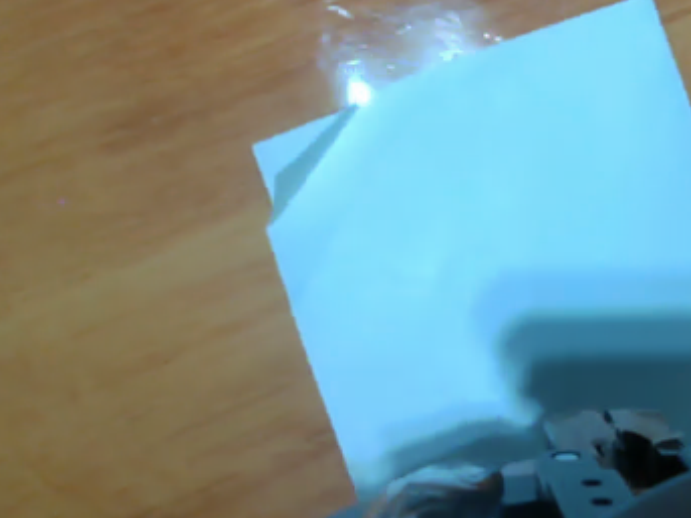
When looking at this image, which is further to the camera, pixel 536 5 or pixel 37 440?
pixel 37 440

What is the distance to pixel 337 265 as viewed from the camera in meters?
0.32

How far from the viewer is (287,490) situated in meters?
0.32

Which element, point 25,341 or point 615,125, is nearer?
point 615,125

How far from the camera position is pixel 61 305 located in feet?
1.08

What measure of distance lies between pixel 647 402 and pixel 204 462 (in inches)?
6.09

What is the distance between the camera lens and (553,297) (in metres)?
0.31

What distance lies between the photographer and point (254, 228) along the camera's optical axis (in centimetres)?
31.9

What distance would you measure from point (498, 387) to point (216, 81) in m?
0.14

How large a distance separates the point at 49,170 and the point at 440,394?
154mm

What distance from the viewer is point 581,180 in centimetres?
30.5

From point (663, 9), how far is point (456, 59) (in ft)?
0.24

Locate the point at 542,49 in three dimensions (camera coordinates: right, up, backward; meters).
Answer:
(0.067, 0.071, -0.303)

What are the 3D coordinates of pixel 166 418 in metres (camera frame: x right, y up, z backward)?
(-0.061, -0.055, -0.326)

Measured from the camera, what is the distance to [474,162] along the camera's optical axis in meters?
0.31

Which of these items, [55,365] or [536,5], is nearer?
[536,5]

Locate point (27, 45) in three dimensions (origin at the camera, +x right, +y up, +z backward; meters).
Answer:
(-0.108, 0.073, -0.325)

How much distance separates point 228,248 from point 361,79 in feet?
0.24

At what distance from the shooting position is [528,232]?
0.31 m

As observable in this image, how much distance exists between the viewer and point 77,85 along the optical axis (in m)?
0.32

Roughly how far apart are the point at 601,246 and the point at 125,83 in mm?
172
